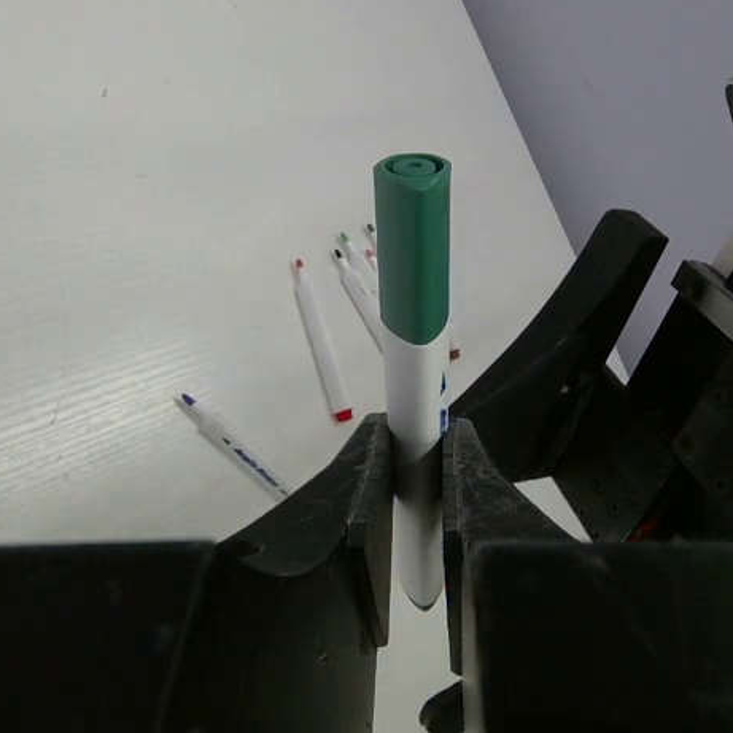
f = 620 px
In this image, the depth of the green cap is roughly 4 inches.
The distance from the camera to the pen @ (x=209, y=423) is 13 inches.
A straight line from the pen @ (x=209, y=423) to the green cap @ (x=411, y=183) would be 11 inches long.
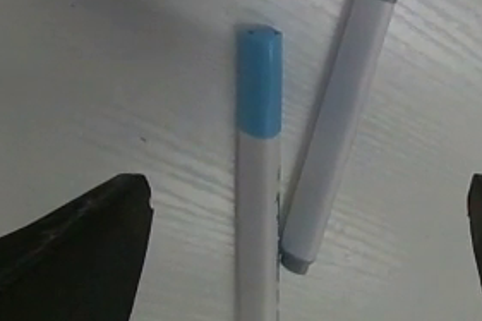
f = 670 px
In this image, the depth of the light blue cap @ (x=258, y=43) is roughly 8 inches.
